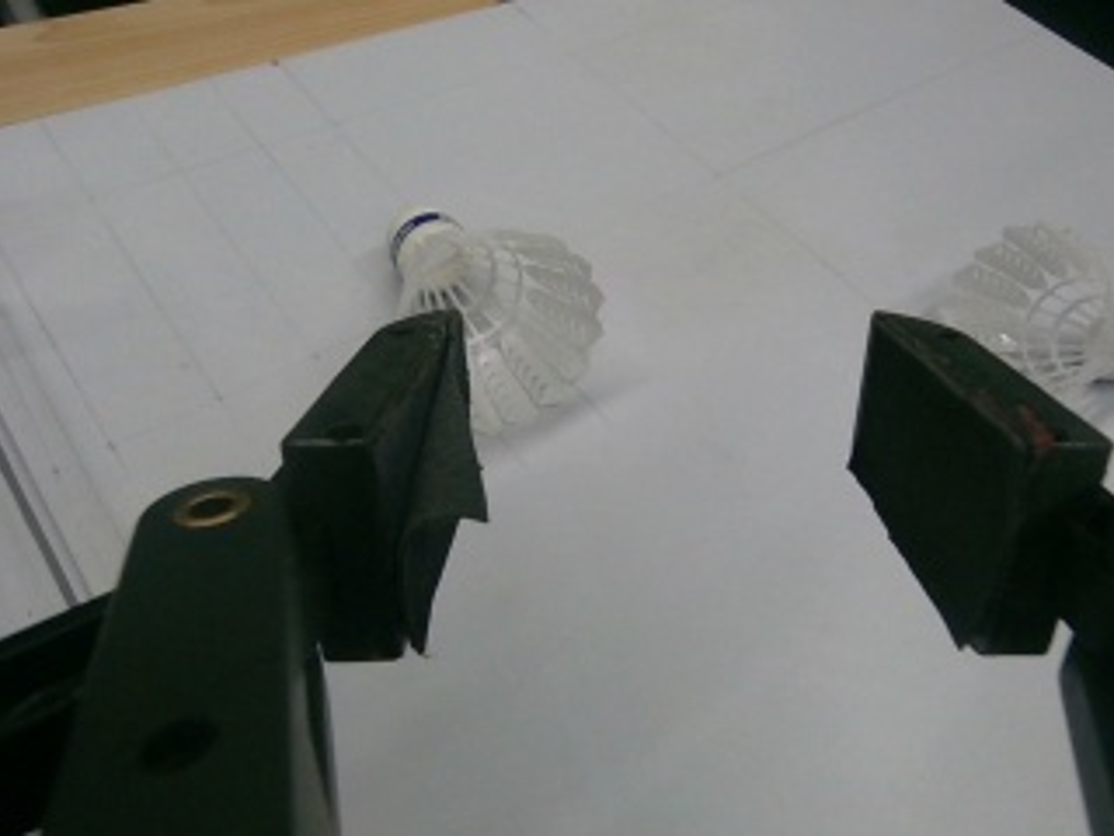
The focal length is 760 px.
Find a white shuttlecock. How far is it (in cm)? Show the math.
Location: (506, 276)
Edges: (449, 217), (565, 399)
Size in pixels = sqrt((565 - 449)^2 + (399 - 217)^2) = 216 px
Actual size: about 6.9 cm
Depth = focal length * actual size / size in pixels = 760 * 6.9 / 216 = 24.3 cm
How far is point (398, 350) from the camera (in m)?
0.098
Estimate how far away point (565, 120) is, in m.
0.325
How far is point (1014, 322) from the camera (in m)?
0.276
